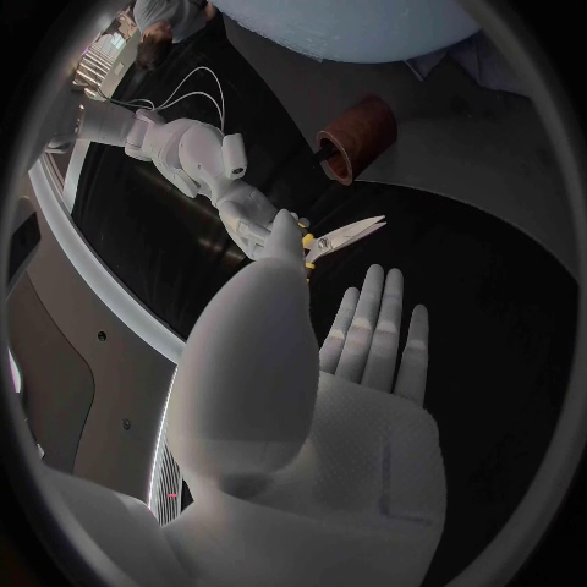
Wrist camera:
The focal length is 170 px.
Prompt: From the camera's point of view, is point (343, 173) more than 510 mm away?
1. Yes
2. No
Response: 2.

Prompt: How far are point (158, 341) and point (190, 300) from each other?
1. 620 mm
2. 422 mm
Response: 2.

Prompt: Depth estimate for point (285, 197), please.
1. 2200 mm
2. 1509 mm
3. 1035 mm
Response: 3.

